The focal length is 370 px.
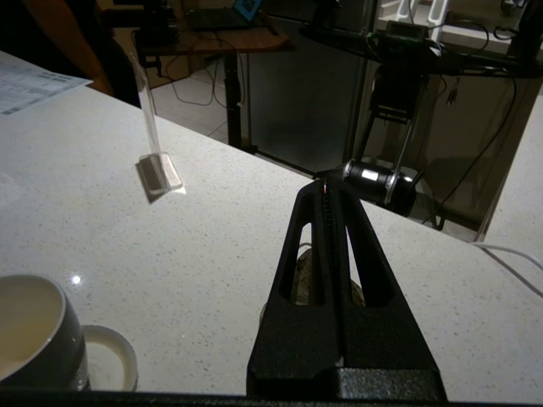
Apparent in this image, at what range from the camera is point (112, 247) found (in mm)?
429

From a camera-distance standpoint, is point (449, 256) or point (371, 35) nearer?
point (449, 256)

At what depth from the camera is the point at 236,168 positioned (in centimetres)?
56.6

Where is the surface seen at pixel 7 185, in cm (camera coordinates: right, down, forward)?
(-36.6, -2.5, 52.4)

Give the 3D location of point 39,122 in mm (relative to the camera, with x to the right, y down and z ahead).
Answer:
(-417, -146, 678)

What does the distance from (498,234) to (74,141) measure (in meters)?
0.658

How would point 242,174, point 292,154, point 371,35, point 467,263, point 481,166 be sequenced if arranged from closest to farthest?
point 467,263
point 242,174
point 371,35
point 481,166
point 292,154

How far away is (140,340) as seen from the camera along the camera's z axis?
1.102 ft

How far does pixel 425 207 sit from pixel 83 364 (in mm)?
1351

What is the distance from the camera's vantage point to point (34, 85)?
0.821 metres

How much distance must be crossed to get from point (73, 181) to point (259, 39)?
3.158 feet

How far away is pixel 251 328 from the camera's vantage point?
13.40 inches

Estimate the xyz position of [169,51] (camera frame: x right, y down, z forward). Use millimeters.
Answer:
(-326, -491, 1189)

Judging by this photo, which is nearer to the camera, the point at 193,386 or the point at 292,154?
the point at 193,386

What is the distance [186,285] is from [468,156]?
4.452 ft

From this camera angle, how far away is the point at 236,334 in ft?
1.102

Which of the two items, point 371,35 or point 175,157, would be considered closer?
point 175,157

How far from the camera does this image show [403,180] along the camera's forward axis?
1377 millimetres

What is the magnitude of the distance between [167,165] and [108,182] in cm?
8.5

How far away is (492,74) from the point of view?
3.617ft

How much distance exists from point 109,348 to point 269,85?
1.559 metres

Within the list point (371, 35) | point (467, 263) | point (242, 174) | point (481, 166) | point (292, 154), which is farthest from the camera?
point (292, 154)

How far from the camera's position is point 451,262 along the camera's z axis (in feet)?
1.309
